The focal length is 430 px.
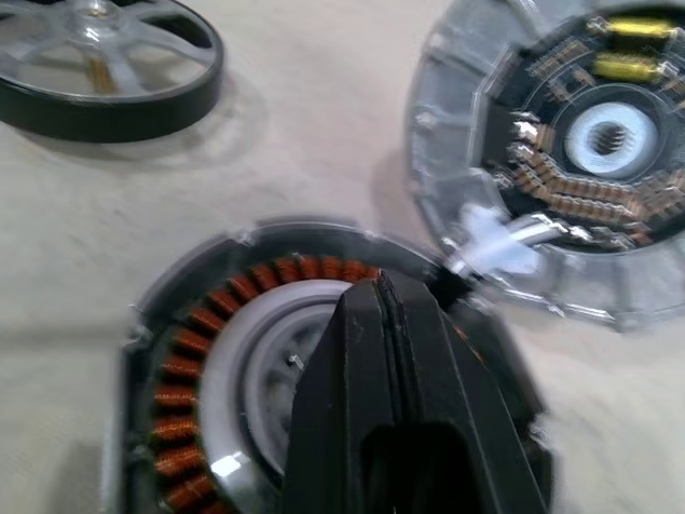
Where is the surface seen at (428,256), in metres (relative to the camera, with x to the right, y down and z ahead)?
(0.024, 0.000, 0.117)

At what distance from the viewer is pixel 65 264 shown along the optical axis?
0.12 metres

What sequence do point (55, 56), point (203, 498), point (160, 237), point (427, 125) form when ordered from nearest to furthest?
point (203, 498)
point (427, 125)
point (160, 237)
point (55, 56)

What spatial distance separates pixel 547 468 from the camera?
91mm

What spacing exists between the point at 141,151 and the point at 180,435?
107mm

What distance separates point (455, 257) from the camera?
0.11 metres

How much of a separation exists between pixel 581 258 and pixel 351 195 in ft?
0.28

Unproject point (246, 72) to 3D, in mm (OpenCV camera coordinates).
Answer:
(-44, -85, 196)

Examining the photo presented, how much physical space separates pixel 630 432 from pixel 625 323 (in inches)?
1.94

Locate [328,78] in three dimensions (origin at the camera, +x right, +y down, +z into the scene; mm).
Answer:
(-7, -89, 210)

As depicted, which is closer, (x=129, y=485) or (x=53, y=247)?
(x=129, y=485)

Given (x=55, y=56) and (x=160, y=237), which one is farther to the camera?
(x=55, y=56)

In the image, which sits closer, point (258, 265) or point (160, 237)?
point (258, 265)

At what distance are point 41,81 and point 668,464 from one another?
0.23 m

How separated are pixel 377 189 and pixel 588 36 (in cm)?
9.0

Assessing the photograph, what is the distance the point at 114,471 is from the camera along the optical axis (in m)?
0.08

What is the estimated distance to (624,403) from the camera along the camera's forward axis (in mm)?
133

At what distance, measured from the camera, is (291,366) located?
0.09 metres

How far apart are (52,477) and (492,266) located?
10.9 cm

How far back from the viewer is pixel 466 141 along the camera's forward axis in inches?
4.04

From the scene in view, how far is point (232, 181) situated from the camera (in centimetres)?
15.2

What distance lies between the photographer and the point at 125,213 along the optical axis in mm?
132

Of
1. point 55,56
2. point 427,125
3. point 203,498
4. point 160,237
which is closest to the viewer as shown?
point 203,498
